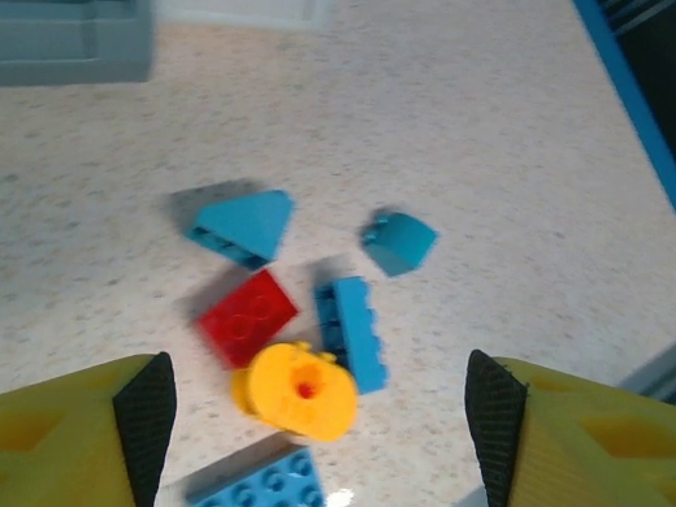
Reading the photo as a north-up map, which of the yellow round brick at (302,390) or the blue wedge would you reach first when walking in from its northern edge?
the blue wedge

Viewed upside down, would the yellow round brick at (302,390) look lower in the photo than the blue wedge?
no

